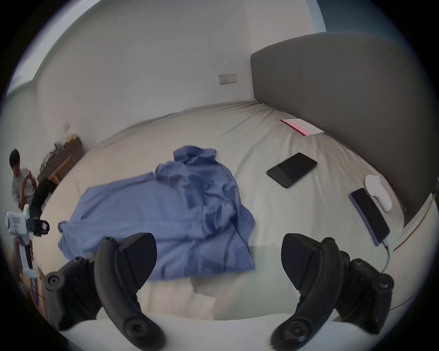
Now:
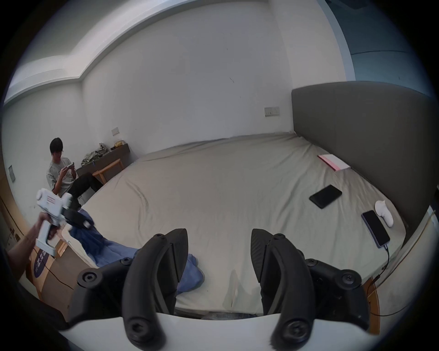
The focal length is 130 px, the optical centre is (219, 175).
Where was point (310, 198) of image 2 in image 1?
[268, 173]
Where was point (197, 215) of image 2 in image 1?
[114, 210]
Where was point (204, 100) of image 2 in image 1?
[151, 73]
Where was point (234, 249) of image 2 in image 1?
hidden
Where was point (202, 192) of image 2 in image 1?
[128, 178]
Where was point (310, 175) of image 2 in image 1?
[270, 141]
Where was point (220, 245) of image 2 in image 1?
hidden
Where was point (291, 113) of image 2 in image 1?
[251, 79]
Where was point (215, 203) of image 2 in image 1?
[136, 191]
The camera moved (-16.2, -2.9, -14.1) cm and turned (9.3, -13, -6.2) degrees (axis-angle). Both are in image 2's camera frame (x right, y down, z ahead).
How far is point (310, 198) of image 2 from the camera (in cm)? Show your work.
Match in image 1: (268, 173)
Lens distortion: too large to triangulate
Depth by eye ≈ 42.8 cm
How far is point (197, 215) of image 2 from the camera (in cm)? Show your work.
Match in image 1: (114, 210)
Lens distortion: too large to triangulate
Depth by eye ≈ 47.5 cm
